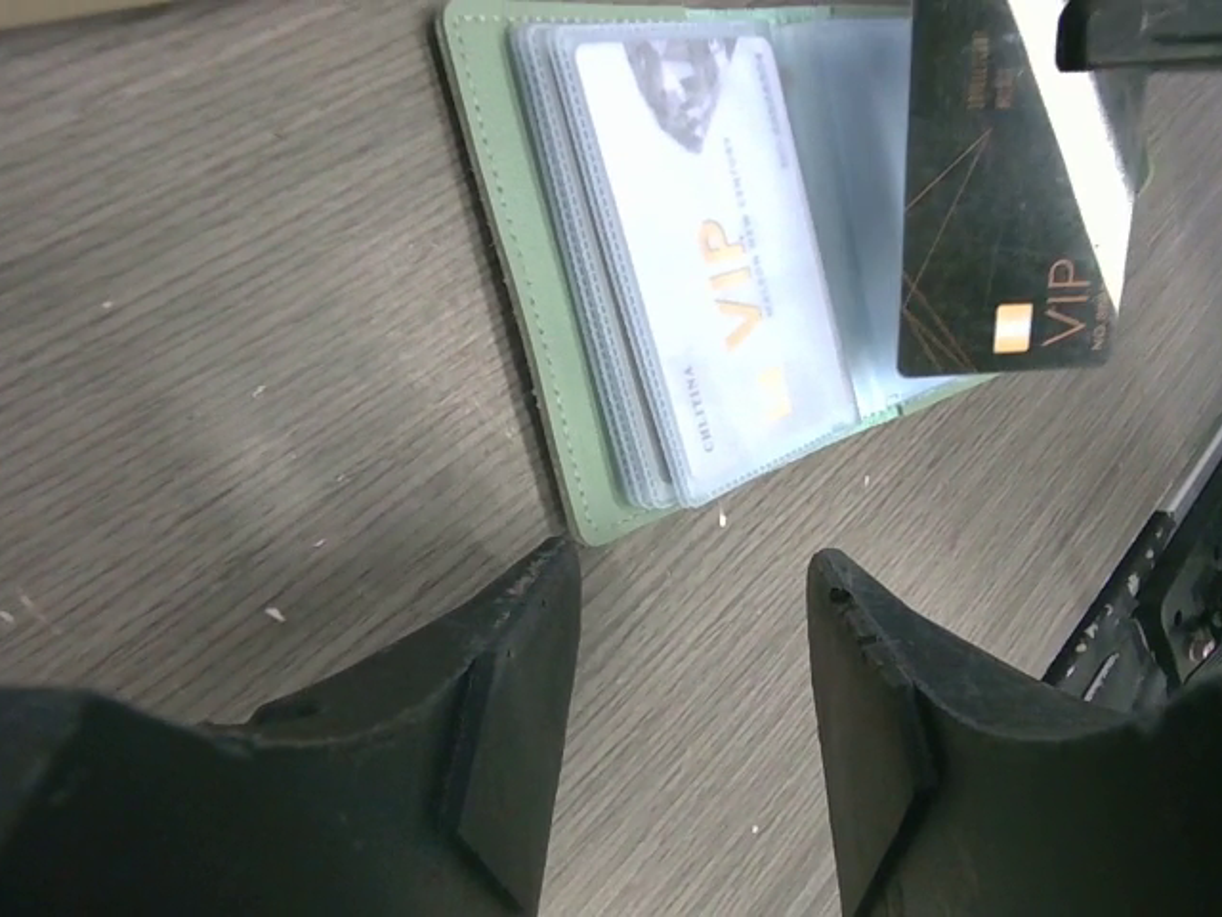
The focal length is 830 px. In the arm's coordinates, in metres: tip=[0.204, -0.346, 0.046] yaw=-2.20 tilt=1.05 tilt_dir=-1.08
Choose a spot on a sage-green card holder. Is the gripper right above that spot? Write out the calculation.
Sage-green card holder: at (842, 48)
Where the gripper would land: (612, 552)
Gap right in the picture ≈ 0.059 m
Gap up in the picture ≈ 0.121 m
Picture right, in the arm's axes = (cos(yaw), sin(yaw)) = (cos(-2.20), sin(-2.20)) = (-0.589, -0.808)
Picture up, in the arm's axes = (-sin(yaw), cos(yaw)) = (0.808, -0.589)
Move = gap right · picture right + gap up · picture up = 0.059 · (-0.589, -0.808) + 0.121 · (0.808, -0.589) = (0.063, -0.119) m
Goal = tip + move = (0.204, -0.346) + (0.063, -0.119) = (0.267, -0.465) m
Distance to move = √(0.063² + (-0.119)²) = 0.135 m
Lined up (within 0.02 m)? 0.135 ≥ 0.02, so no
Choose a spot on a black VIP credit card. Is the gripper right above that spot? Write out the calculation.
Black VIP credit card: at (1028, 170)
Where the gripper would land: (612, 552)
Gap right in the picture ≈ 0.073 m
Gap up in the picture ≈ 0.082 m
Picture right, in the arm's axes = (cos(yaw), sin(yaw)) = (cos(-2.20), sin(-2.20)) = (-0.589, -0.808)
Picture up, in the arm's axes = (-sin(yaw), cos(yaw)) = (0.808, -0.589)
Move = gap right · picture right + gap up · picture up = 0.073 · (-0.589, -0.808) + 0.082 · (0.808, -0.589) = (0.023, -0.107) m
Goal = tip + move = (0.204, -0.346) + (0.023, -0.107) = (0.227, -0.453) m
Distance to move = √(0.023² + (-0.107)²) = 0.109 m
Lined up (within 0.02 m)? 0.109 ≥ 0.02, so no
